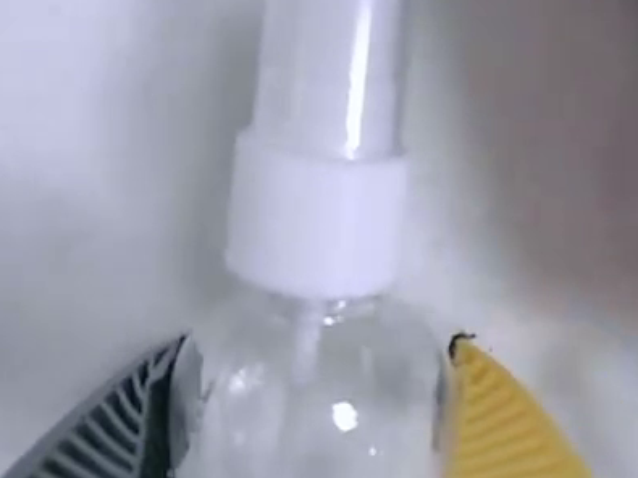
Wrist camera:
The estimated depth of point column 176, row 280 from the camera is 0.123 m.
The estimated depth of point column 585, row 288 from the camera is 0.126 m.
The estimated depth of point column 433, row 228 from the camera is 0.122 m.
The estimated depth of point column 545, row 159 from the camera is 0.118 m.
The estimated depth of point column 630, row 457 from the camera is 0.138 m.
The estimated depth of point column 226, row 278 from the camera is 0.125 m.
